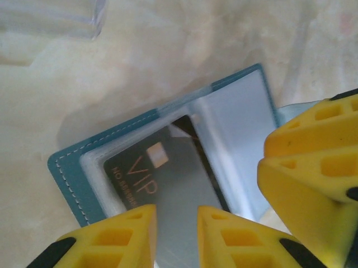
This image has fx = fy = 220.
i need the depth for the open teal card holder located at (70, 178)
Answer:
0.095 meters
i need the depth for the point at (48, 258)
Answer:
0.054 meters
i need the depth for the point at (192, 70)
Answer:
0.141 meters
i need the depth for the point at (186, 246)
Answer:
0.117 meters
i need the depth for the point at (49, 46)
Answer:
0.098 meters
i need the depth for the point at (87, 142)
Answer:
0.101 meters
